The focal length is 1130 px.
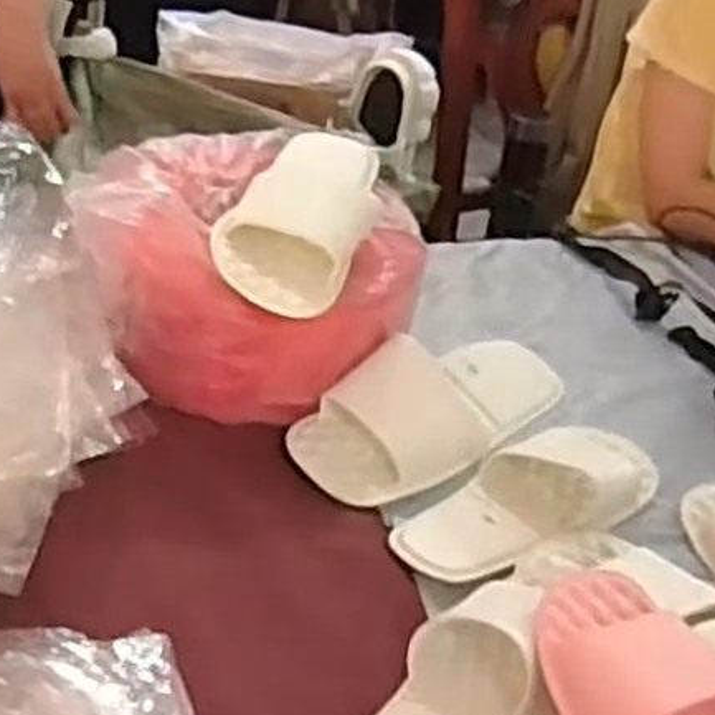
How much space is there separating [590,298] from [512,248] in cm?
10.5

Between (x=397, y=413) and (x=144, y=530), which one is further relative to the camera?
(x=397, y=413)

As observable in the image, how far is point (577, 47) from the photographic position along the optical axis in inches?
60.03

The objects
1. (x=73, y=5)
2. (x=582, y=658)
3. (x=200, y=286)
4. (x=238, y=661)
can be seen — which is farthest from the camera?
(x=73, y=5)

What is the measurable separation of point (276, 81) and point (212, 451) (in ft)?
2.302

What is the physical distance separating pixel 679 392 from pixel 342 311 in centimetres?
32.8

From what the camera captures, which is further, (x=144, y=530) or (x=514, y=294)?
(x=514, y=294)

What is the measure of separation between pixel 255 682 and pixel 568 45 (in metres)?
1.084

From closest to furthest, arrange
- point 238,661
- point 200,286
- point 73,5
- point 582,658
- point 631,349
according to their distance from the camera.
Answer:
point 582,658 → point 238,661 → point 200,286 → point 631,349 → point 73,5

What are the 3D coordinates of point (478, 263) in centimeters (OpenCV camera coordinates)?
(11.7, -9.2, 112.0)

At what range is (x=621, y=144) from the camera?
1353 mm

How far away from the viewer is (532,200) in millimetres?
1543

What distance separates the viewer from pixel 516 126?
1.515 m

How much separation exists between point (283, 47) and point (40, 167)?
63.8 cm

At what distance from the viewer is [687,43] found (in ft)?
3.878

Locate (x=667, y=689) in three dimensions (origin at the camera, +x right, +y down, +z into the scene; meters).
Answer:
(0.168, 0.180, 0.619)

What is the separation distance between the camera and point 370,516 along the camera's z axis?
833 mm

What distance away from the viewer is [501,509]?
0.842 metres

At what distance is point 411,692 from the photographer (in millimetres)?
693

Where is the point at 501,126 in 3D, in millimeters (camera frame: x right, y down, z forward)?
(188, -304, 1516)

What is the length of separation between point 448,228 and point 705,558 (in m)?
0.829

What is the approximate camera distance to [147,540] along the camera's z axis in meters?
0.776

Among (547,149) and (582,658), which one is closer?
(582,658)
